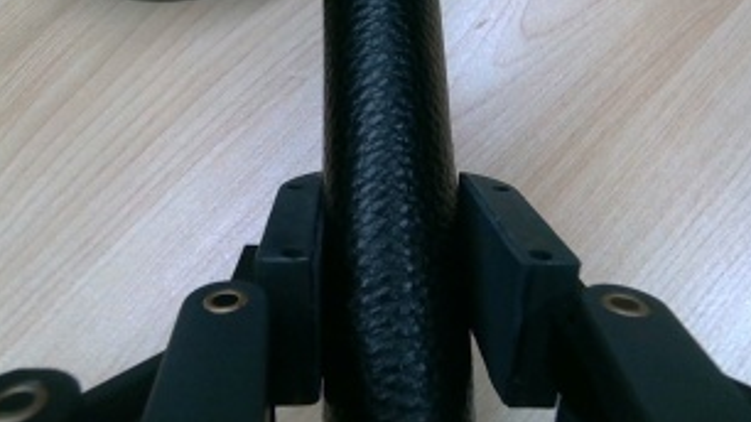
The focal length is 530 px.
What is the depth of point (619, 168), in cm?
16.8
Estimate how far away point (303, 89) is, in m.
0.197
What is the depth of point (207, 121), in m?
0.199
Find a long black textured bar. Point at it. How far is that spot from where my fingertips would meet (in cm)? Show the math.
Where the fingertips would meet: pixel (387, 222), depth: about 11.4 cm
Long black textured bar: pixel (396, 364), depth: about 7.9 cm
Forward = object depth - fingertip depth = 7.9 - 11.4 = -3.5 cm
Right of the fingertips: about -0.1 cm
Down from the fingertips: about 1.9 cm
Total distance = sqrt(forward^2 + right^2 + down^2) = sqrt((-3.5)^2 + (-0.1)^2 + 1.9^2) = 4.0 cm
